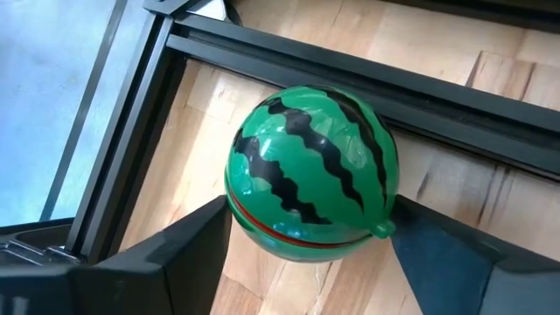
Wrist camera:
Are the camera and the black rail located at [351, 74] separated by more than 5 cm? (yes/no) Yes
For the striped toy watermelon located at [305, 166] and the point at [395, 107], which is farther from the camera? The point at [395, 107]
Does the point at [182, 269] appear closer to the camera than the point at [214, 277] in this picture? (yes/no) Yes
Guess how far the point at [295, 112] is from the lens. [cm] 8.4 cm
